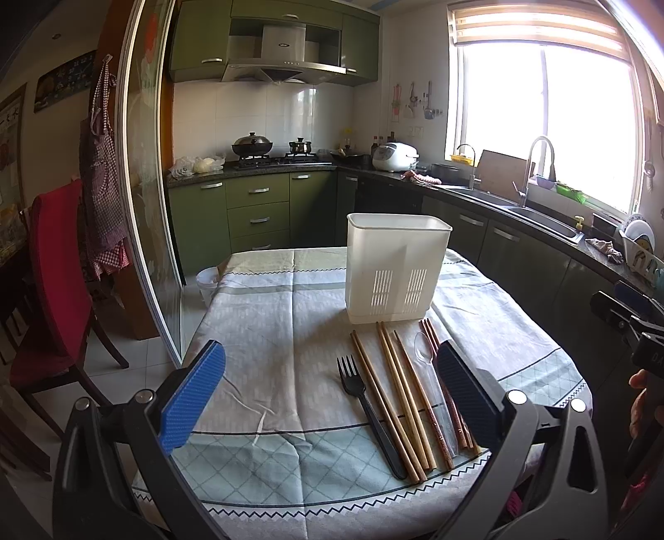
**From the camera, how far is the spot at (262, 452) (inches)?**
Its depth is about 7.9 in.

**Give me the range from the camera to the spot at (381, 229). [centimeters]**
Roughly 31.0 cm from the viewpoint.

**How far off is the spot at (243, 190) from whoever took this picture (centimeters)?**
I'd estimate 163.5 cm.

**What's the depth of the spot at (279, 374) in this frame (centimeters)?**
Depth: 29.7 cm.

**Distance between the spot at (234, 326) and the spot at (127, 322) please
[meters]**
My estimate is 1.547 m.

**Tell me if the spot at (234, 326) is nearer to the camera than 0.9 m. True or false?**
true

